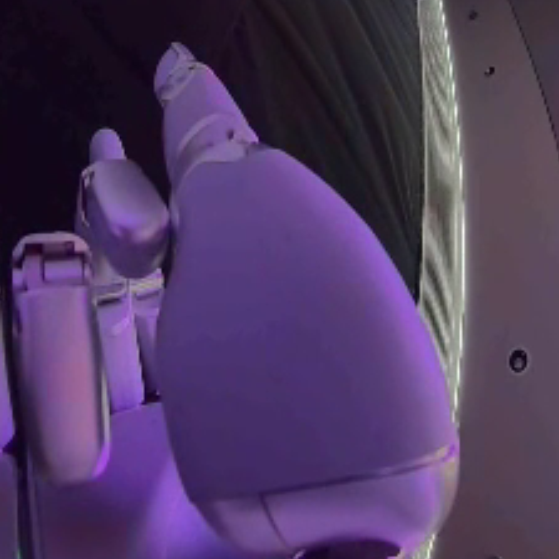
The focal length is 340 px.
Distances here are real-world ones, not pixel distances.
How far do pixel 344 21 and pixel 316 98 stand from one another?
0.499m

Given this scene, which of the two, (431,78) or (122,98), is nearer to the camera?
(122,98)

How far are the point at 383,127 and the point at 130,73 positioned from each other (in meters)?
1.118

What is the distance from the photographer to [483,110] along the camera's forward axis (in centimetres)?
176.9

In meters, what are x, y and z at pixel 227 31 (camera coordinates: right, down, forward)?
(-0.106, -0.463, 0.683)

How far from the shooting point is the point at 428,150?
5.711 ft

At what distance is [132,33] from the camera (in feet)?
1.605

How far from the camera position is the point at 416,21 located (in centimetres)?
235.3

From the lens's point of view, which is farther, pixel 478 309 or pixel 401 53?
pixel 401 53

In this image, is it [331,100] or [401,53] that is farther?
[401,53]

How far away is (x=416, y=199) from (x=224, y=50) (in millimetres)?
1159

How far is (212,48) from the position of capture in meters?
0.642

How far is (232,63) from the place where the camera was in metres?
0.688

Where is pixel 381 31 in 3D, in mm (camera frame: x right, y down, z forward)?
(593, -1013, 1560)

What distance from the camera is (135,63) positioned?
49.5 centimetres

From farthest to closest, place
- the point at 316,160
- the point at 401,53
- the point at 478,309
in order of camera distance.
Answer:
the point at 401,53
the point at 478,309
the point at 316,160

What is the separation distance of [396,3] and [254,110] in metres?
1.922

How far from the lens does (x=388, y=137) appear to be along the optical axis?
4.477 feet

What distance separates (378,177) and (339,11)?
1.857 feet

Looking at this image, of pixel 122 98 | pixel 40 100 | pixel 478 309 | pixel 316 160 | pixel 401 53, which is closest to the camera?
pixel 40 100

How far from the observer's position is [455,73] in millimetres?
2027

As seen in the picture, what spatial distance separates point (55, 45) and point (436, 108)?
6.835 feet

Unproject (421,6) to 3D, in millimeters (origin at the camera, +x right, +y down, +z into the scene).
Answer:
(1386, -1855, 2511)
